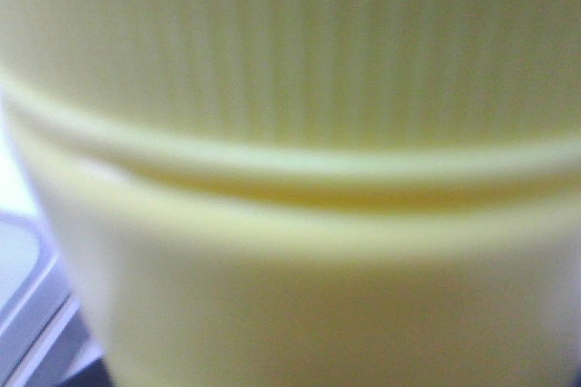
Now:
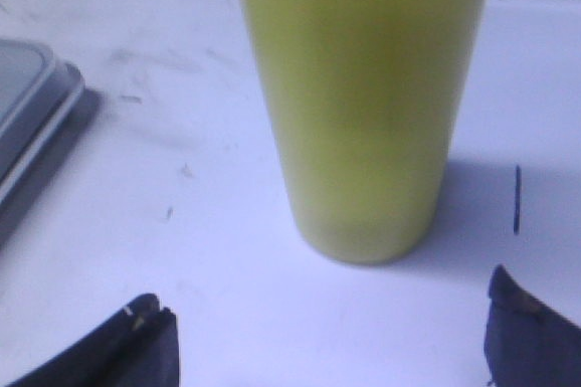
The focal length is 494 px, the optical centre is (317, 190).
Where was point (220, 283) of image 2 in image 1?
out of view
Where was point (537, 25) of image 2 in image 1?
out of view
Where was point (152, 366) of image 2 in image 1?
on the gripper
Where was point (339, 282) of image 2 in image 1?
out of view
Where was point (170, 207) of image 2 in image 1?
out of view
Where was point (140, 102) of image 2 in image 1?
hidden
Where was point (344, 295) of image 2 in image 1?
out of view
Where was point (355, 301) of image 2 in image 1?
out of view
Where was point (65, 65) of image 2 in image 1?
hidden
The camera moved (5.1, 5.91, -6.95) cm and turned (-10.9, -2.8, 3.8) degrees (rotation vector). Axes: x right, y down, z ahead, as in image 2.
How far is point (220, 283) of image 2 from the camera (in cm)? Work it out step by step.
In image 1: out of view, so can't triangulate
Depth by eye ≈ 21.0 cm
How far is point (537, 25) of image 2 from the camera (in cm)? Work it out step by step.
In image 1: out of view, so can't triangulate
Depth by eye ≈ 29.1 cm
